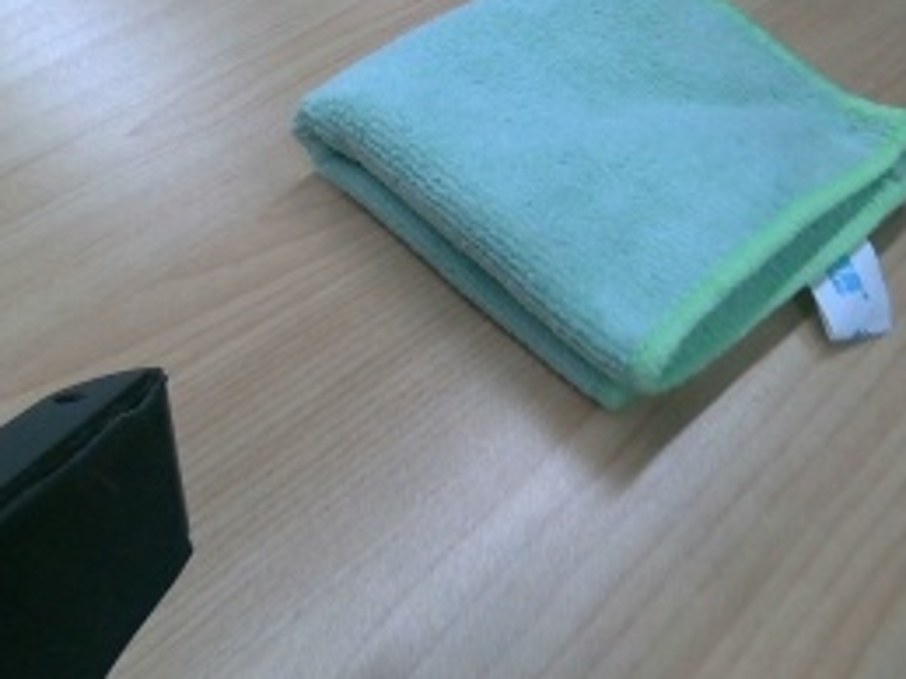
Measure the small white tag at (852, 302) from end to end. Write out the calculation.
Actual size ≈ 1.9 cm
Endpoints: (840, 264), (864, 337)
Size in pixels = sqrt((864 - 840)^2 + (337 - 264)^2) = 77 px
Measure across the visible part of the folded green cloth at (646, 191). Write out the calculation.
Actual size ≈ 14.6 cm
Endpoints: (388, 44), (883, 326)
Size in pixels = sqrt((883 - 388)^2 + (326 - 44)^2) = 570 px
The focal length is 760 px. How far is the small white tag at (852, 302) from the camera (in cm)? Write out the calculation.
Distance = focal length * actual size / size in pixels = 760 * 1.9 / 77 = 18.8 cm
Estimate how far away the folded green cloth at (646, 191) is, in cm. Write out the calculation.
Distance = focal length * actual size / size in pixels = 760 * 14.6 / 570 = 19.5 cm
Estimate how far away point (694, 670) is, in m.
0.15
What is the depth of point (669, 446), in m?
0.17
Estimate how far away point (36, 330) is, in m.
0.19
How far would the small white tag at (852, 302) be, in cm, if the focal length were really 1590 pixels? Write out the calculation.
Distance = focal length * actual size / size in pixels = 1590 * 1.9 / 77 = 39.2 cm
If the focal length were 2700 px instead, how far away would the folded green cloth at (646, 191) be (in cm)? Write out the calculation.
Distance = focal length * actual size / size in pixels = 2700 * 14.6 / 570 = 69.2 cm
